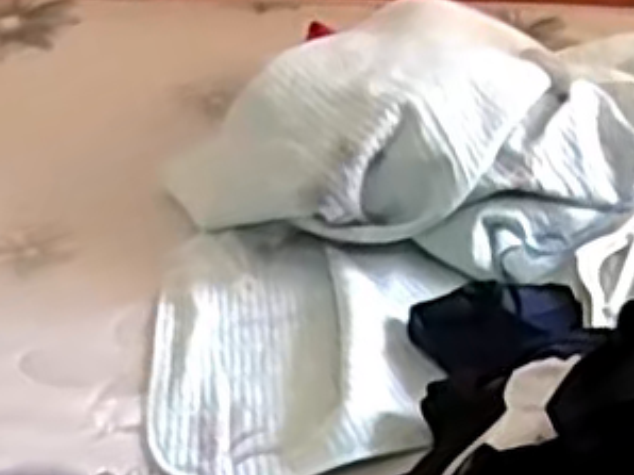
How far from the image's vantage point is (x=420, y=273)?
1622 millimetres

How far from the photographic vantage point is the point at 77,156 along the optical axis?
188.9cm

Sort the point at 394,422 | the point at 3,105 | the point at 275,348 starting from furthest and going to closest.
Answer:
the point at 3,105, the point at 275,348, the point at 394,422

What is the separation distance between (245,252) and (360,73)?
11.31 inches

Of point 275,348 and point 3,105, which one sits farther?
point 3,105

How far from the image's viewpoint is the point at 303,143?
5.292 feet

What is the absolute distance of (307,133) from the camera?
1.623 metres

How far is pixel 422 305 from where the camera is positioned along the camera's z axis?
1.546 meters

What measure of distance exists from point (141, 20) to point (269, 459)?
3.663ft

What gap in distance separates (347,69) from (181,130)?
1.005 feet

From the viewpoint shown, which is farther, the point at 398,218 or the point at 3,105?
the point at 3,105

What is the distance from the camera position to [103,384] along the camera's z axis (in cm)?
149.5

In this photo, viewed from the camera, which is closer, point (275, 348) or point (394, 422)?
point (394, 422)

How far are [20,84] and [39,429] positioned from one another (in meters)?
0.865

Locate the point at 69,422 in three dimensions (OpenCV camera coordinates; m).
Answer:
(-0.290, 0.218, 1.446)

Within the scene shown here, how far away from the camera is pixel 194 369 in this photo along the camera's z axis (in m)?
1.505

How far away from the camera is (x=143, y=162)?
6.049ft

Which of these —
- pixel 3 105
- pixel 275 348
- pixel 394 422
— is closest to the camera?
pixel 394 422

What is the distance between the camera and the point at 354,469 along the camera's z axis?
4.372ft

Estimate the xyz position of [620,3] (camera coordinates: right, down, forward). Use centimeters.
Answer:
(56.7, -43.6, 228.2)

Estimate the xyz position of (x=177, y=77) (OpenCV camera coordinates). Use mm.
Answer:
(-235, -270, 2149)

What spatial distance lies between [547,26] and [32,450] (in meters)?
1.271

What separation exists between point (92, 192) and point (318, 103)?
0.386 meters
